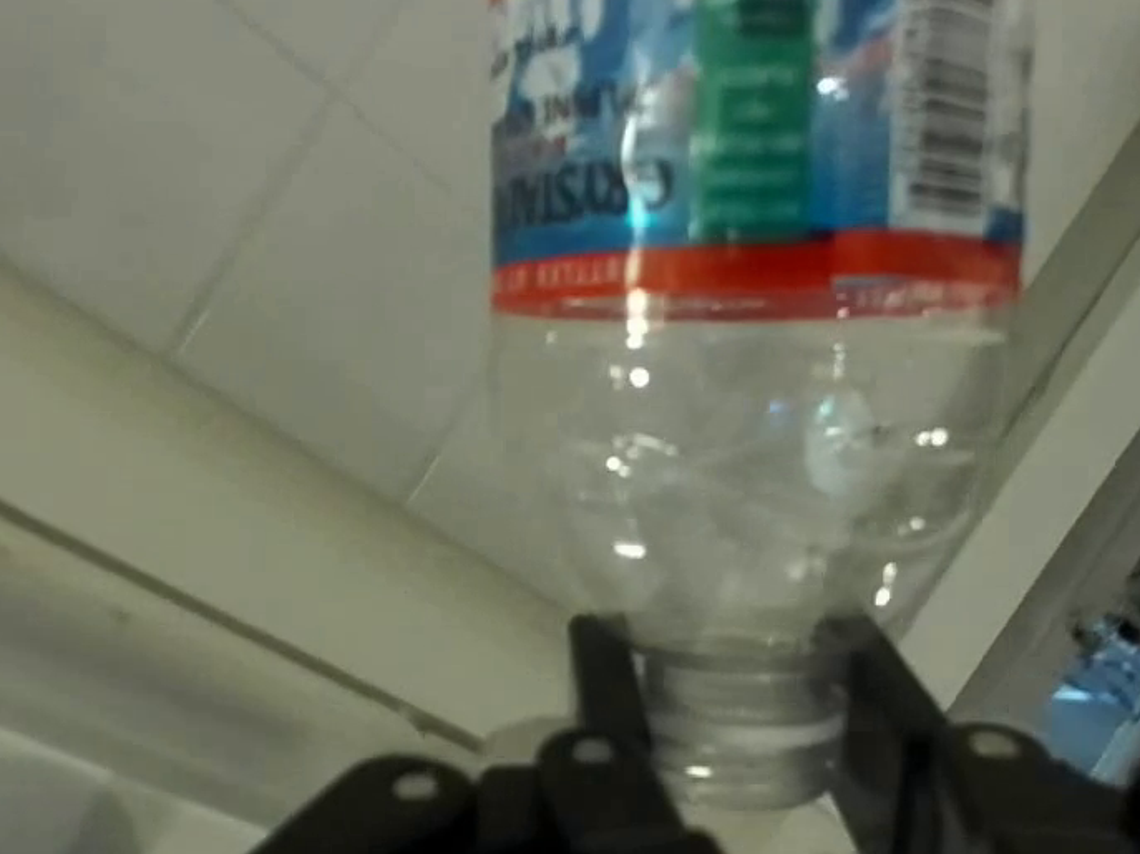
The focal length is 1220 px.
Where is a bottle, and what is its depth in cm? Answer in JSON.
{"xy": [759, 87], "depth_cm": 12.8}
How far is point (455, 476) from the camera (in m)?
0.495
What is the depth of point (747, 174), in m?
0.130
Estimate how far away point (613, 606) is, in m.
0.153
